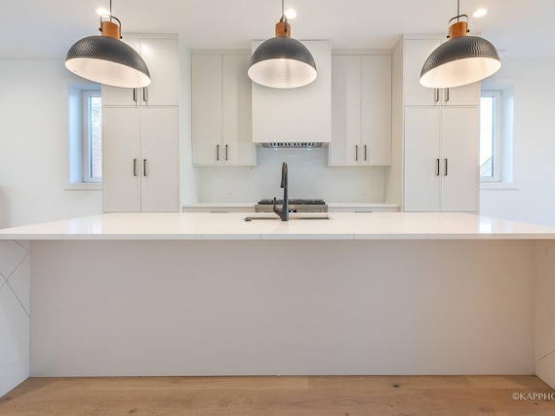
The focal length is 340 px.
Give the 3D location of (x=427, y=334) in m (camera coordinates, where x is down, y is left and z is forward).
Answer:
(0.64, -0.76, 1.72)

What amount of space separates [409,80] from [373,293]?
7.97 ft

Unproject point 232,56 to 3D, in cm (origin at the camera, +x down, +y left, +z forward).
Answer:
(-163, 48, 367)

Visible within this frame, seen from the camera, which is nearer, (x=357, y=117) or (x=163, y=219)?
(x=163, y=219)

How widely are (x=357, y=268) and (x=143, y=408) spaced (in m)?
1.16

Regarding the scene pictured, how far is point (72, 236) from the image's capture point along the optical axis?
4.41 ft

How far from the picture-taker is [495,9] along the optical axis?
284 cm

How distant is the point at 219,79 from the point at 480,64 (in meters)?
2.53

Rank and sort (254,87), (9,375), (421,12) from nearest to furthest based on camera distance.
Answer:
(9,375), (421,12), (254,87)

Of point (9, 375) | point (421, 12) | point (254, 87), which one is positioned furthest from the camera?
point (254, 87)

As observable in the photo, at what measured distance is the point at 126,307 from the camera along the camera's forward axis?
172 cm

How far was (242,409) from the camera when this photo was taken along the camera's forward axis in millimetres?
1481

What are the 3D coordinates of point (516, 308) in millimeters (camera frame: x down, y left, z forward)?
(501, -1191, 1698)

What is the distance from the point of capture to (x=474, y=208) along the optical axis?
131 inches

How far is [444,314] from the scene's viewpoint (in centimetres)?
171

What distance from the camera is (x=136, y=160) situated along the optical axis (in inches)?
133

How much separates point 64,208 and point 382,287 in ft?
12.9

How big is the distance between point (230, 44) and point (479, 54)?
8.34ft

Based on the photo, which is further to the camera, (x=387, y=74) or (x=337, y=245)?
(x=387, y=74)

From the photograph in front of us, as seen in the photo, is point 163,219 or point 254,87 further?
point 254,87

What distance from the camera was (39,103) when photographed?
4060 millimetres

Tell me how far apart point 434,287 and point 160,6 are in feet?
9.64

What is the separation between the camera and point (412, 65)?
3.30 metres
